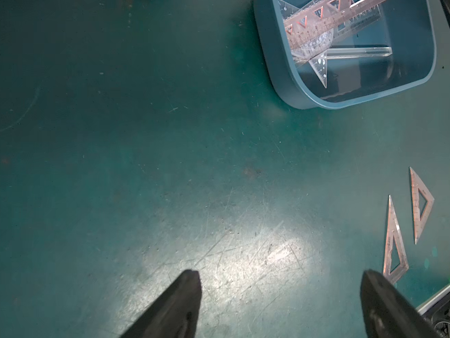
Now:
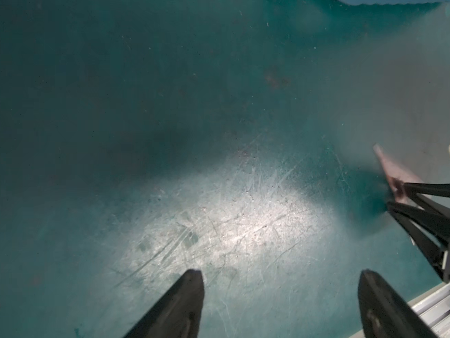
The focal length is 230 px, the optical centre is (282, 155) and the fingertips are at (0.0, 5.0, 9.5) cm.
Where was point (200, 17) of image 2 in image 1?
[193, 139]
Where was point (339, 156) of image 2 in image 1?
[306, 220]
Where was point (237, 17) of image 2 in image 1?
[220, 133]
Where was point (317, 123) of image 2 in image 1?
[286, 198]
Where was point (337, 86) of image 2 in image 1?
[300, 167]
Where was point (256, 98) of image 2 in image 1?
[237, 187]
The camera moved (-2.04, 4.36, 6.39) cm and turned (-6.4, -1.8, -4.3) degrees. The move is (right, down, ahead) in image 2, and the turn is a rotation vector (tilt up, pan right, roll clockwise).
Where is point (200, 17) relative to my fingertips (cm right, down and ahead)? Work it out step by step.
Same point in image 1: (193, 139)
Lens distortion: small, but non-square pixels can throw off triangulation
Depth: about 16.0 cm
Right of the camera: about -5.7 cm
Down from the camera: about -9.0 cm
Offset = (right, down, depth) - fingertips = (-5.7, -9.0, 16.0) - (0.0, 5.0, 9.5) = (-5.7, -14.0, 6.5) cm
Between the fingers? no
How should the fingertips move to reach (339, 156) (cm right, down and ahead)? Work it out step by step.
Same point in image 1: (306, 220)
Lens distortion: small, but non-square pixels can throw off triangulation
Depth: about 22.2 cm
Right of the camera = (x - centre x) * depth / focal length = (339 - 282) * 22.2 / 230 = 5.5 cm
Down from the camera = (y - centre y) * depth / focal length = (156 - 155) * 22.2 / 230 = 0.1 cm
Offset = (right, down, depth) - fingertips = (5.5, 0.1, 22.2) - (0.0, 5.0, 9.5) = (5.5, -4.9, 12.7) cm
Between the fingers? no
